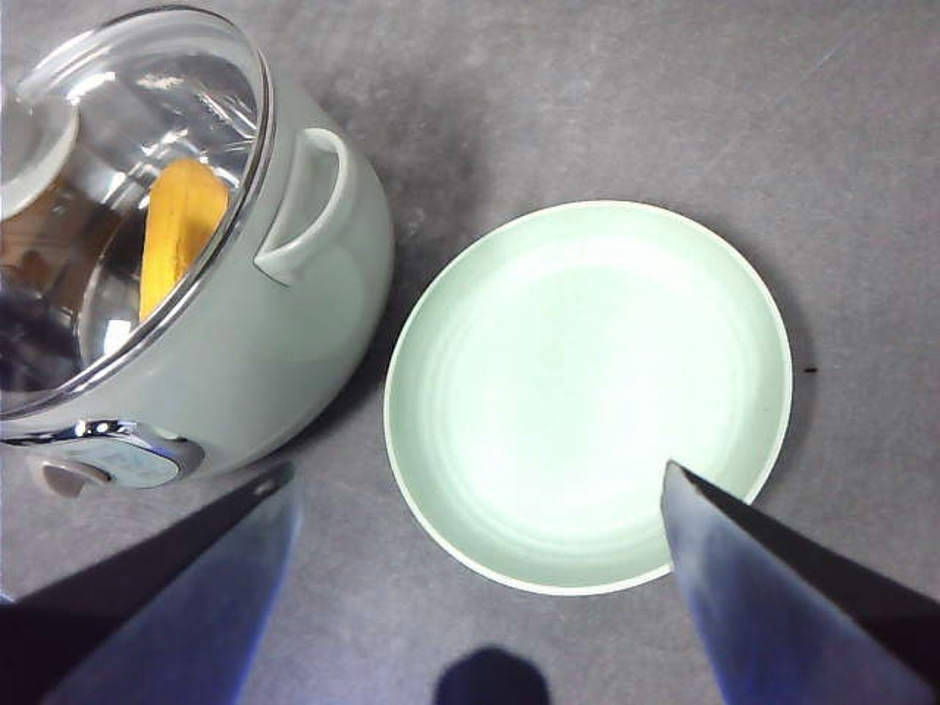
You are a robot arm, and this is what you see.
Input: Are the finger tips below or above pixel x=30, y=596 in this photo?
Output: above
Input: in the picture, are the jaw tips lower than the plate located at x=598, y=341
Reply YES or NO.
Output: YES
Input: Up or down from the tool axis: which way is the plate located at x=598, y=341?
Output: down
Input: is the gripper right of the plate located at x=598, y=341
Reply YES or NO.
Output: NO
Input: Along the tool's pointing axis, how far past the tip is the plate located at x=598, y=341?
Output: 20.9 cm
